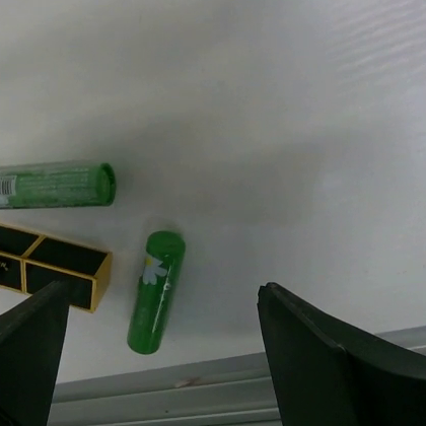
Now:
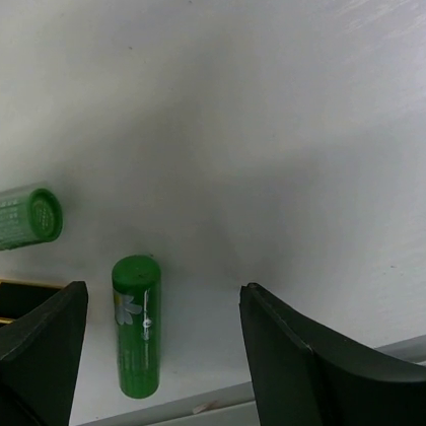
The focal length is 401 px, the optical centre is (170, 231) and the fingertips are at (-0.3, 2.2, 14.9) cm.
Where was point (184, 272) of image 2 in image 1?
[205, 247]
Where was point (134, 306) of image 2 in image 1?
[160, 269]
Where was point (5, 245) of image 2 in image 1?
[69, 203]
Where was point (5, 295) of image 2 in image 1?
[49, 248]
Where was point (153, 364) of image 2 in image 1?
[160, 326]
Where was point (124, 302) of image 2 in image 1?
[153, 265]
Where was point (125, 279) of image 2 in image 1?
[157, 247]
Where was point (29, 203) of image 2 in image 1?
[98, 172]
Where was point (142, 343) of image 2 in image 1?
[158, 303]
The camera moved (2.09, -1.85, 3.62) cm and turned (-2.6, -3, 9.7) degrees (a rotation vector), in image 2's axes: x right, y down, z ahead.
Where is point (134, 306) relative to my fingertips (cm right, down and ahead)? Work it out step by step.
Same point in image 1: (160, 269)
Lens distortion: small
Without the rotation = (160, 269) rotated by (2.6, 3, -9.7) degrees = (186, 250)
Disparity in y = 250 - 306 = -56 px
Pixels from centre = 250 - 231 = 19 px
Depth = (focal length * move down - pixels from centre * move ahead) / disparity = (401 * (-1.85) - 19 * 3.62) / (-56) = (-741.85 - 68.78) / (-56) = -810.63 / (-56) = 14.5 cm
Right of the camera = (x - centre x) * depth / focal length = (134 - 170) * 14.5 / 401 = -1.3 cm
Down from the camera = (y - centre y) * depth / focal length = (306 - 231) * 14.5 / 401 = 2.7 cm
From the fingertips = (right, down, depth) - fingertips = (-1.3, 2.7, 14.5) - (-0.3, 2.2, 14.9) = (-1.0, 0.5, -0.4) cm
Between the fingers? yes
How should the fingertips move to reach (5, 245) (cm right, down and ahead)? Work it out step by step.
Same point in image 1: (69, 203)
Lens distortion: small
Without the rotation = (69, 203) rotated by (2.6, 3, -9.7) degrees = (86, 201)
Disparity in x = 86 - 5 = 81 px
Pixels from centre = 86 - 170 = -84 px
Depth = (focal length * move right - pixels from centre * move ahead) / disparity = (401 * 2.09 - (-84) * 3.62) / 81 = (838.09 - (-304.08)) / 81 = 1142.17 / 81 = 14.1 cm
Right of the camera = (x - centre x) * depth / focal length = (5 - 170) * 14.1 / 401 = -5.8 cm
Down from the camera = (y - centre y) * depth / focal length = (245 - 231) * 14.1 / 401 = 0.5 cm
From the fingertips = (right, down, depth) - fingertips = (-5.8, 0.5, 14.1) - (-0.3, 2.2, 14.9) = (-5.5, -1.7, -0.8) cm
Between the fingers? no
